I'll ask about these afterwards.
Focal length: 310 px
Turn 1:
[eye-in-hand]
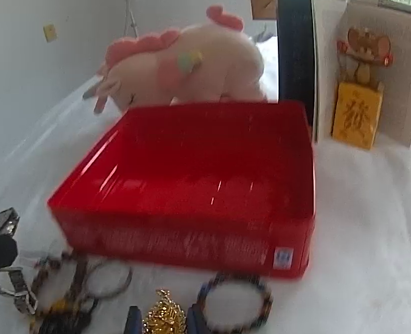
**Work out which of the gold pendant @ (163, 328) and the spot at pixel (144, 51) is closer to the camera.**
gold pendant @ (163, 328)

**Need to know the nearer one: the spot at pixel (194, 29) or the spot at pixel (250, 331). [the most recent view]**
spot at pixel (250, 331)

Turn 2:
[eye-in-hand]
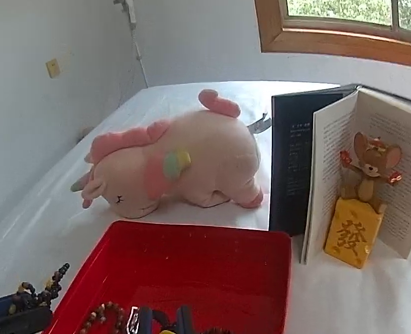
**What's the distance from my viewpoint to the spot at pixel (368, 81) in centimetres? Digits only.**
159.2

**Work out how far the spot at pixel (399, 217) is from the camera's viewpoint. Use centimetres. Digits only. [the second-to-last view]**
29.2

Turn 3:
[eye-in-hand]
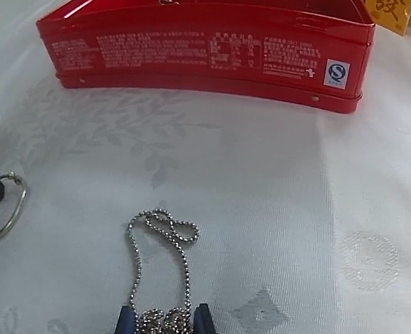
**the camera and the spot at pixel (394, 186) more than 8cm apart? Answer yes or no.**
yes

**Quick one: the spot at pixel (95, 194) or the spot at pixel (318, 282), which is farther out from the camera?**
spot at pixel (95, 194)

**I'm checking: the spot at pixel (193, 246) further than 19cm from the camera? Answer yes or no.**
no

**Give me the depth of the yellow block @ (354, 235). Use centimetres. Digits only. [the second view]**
36.3

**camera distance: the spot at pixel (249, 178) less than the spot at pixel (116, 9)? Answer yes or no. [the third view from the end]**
yes

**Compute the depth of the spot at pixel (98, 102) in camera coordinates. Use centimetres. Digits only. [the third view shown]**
22.2

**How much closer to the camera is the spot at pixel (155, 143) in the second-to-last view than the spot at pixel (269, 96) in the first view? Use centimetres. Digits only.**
9.8

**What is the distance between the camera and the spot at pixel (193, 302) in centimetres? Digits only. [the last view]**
11.8

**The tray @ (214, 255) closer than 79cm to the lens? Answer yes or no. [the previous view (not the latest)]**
yes

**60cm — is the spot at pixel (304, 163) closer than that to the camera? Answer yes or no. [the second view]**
yes

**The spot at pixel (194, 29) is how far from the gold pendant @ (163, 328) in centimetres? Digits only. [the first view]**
49.6

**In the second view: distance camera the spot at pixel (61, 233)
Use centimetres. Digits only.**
51.6

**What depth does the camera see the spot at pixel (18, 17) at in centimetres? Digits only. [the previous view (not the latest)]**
116.1

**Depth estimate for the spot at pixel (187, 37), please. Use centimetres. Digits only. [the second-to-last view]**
169.0

